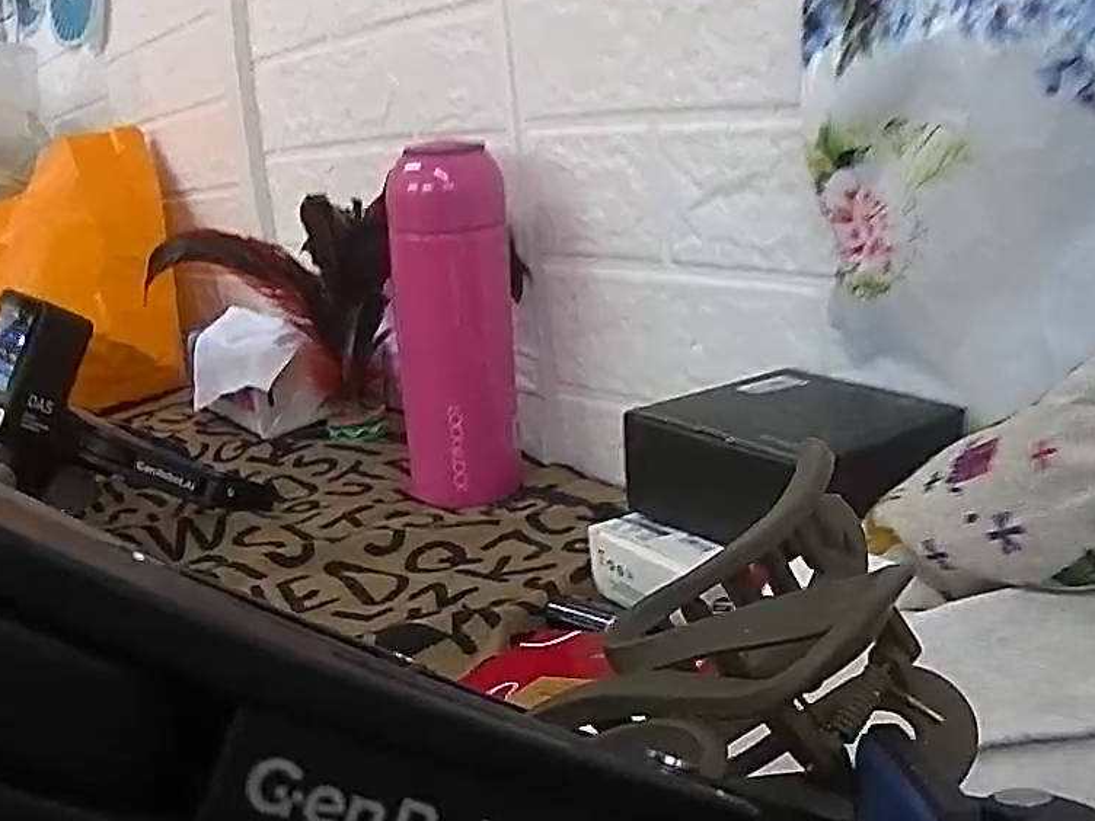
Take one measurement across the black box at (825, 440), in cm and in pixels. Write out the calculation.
Physical size ≈ 13.6 cm
Opposite edges: (627, 480), (961, 413)
Size in pixels = √((961 - 627)² + (480 - 413)²) = 341 px
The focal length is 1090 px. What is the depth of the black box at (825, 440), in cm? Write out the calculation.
Depth = focal length · physical size / size in pixels = 1090 · 13.6 / 341 = 43.5 cm
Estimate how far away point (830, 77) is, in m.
0.402
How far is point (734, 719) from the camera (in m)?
0.130
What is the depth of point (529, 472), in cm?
62.5
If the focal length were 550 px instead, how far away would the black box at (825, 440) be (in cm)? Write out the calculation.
Depth = focal length · physical size / size in pixels = 550 · 13.6 / 341 = 21.9 cm
